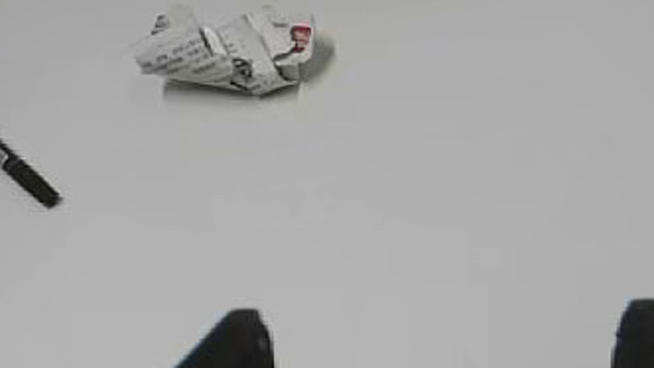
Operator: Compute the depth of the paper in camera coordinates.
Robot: 433 millimetres.
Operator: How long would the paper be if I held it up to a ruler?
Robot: 77 millimetres.
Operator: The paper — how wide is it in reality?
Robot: 32 millimetres.
